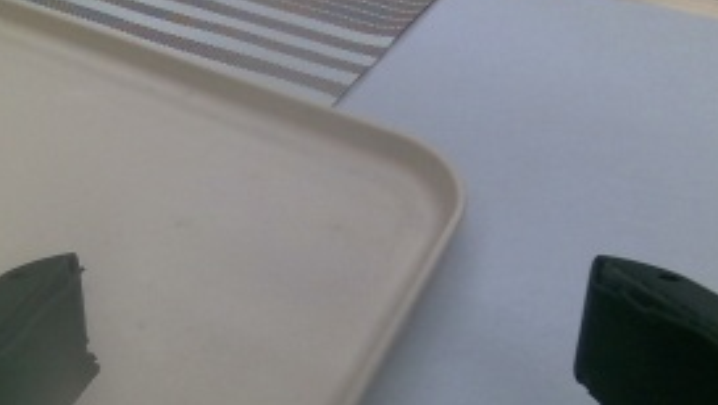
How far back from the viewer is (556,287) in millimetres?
193

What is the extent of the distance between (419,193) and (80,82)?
0.155 m

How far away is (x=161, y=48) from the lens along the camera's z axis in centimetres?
25.4

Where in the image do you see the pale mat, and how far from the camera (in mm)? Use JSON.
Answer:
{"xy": [616, 151], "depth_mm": 253}

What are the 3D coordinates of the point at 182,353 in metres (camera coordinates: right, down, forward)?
(-0.049, 0.042, 0.152)

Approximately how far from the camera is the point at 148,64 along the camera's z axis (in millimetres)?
250

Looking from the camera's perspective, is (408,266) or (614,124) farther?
(614,124)

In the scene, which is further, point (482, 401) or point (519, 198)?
point (519, 198)

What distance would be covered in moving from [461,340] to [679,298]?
3.63 inches

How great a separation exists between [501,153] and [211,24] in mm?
163

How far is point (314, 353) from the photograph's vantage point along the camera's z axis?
0.158 metres

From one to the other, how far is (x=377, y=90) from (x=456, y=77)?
0.041m

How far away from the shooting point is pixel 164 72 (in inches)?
9.76

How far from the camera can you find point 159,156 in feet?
0.694

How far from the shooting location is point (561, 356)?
17.3cm

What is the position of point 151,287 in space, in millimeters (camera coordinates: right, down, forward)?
(-63, 26, 167)

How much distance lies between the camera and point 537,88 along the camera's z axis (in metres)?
0.283

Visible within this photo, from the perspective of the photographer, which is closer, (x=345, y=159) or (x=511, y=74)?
(x=345, y=159)
